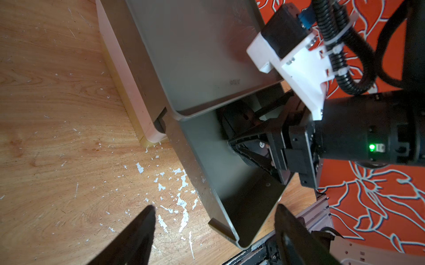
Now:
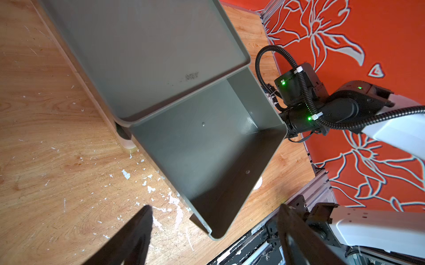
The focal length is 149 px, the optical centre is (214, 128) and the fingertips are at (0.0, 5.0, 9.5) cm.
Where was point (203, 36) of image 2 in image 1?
[246, 47]
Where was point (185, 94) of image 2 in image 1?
[230, 98]
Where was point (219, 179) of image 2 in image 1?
[239, 188]
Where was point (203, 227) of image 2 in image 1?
[229, 233]
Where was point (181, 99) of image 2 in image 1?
[227, 102]
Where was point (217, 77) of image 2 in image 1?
[256, 87]
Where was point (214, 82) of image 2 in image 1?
[253, 91]
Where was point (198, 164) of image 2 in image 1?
[222, 169]
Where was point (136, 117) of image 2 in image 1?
[188, 112]
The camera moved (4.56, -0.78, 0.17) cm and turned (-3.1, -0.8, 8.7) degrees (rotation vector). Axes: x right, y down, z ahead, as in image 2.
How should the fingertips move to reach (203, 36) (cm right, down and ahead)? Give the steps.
In image 1: (246, 47)
Lens distortion: small
Without the rotation = (246, 47) rotated by (3.1, 0.8, -8.7) degrees = (236, 32)
Disparity in x = 236 - 203 = 33 px
Pixels from centre = 236 - 214 = 22 px
Depth = (focal length × move right - pixels from centre × move ahead) / disparity = (149 × 4.56 - 22 × 0.17) / 33 = (679.44 - 3.74) / 33 = 675.7 / 33 = 20.5 cm
Right of the camera ≈ -1.5 cm
Down from the camera ≈ -11.9 cm
Offset = (right, down, depth) - fingertips = (-1.5, -11.9, 20.5) - (0.0, 5.0, 9.5) = (-1.5, -16.9, 11.0) cm
Between the fingers? no
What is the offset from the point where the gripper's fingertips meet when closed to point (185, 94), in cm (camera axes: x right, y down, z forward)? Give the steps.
In image 1: (230, 98)
Lens distortion: small
Without the rotation = (230, 98) rotated by (3.1, 0.8, -8.7) degrees = (227, 87)
Disparity in x = 227 - 185 = 42 px
Pixels from centre = 227 - 214 = 13 px
Depth = (focal length × move right - pixels from centre × move ahead) / disparity = (149 × 4.56 - 13 × 0.17) / 42 = (679.44 - 2.21) / 42 = 677.23 / 42 = 16.1 cm
Right of the camera ≈ -3.2 cm
Down from the camera ≈ -3.4 cm
Offset = (right, down, depth) - fingertips = (-3.2, -3.4, 16.1) - (0.0, 5.0, 9.5) = (-3.2, -8.4, 6.6) cm
Between the fingers? no
